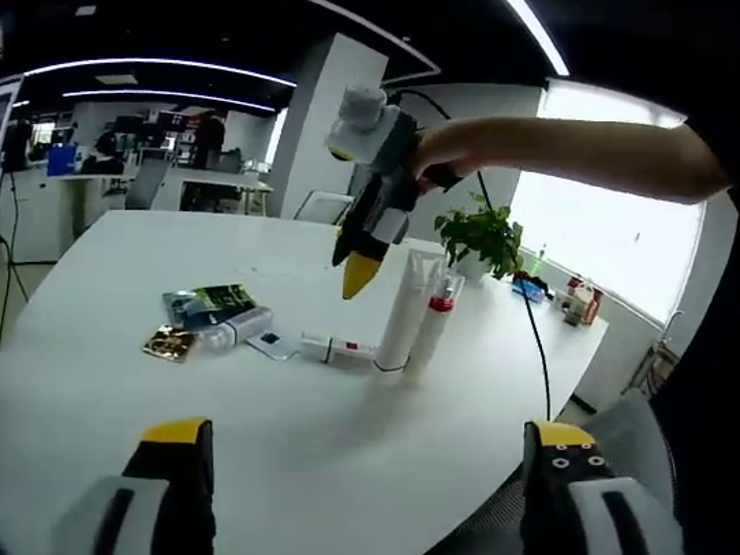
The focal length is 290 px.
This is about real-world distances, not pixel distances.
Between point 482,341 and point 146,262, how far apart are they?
75.6 centimetres

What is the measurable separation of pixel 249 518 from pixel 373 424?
0.586 ft

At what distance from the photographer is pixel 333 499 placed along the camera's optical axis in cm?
19.4

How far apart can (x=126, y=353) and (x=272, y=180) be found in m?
3.12

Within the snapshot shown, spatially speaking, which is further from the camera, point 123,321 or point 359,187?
point 359,187

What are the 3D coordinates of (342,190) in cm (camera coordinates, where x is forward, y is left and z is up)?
(320.9, 32.0, 100.8)

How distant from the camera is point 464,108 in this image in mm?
2758

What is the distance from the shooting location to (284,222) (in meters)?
1.14

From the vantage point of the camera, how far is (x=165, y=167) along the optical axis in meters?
1.53

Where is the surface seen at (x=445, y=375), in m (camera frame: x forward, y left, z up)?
(0.431, -0.122, -0.156)

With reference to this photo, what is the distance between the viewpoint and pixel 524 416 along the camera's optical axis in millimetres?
366

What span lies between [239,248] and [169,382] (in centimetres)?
51.5

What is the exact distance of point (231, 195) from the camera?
10.270 feet

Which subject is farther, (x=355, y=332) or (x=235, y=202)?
(x=235, y=202)

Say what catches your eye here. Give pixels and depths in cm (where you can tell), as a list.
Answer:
- clear sachet (269, 337)
- small white tube (336, 345): 38.0 cm
- white table (78, 295)
- potted plant (479, 235): 100.7 cm

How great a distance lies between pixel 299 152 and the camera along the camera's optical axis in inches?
105.78

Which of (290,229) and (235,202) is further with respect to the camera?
(235,202)

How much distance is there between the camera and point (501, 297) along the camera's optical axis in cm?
101.6
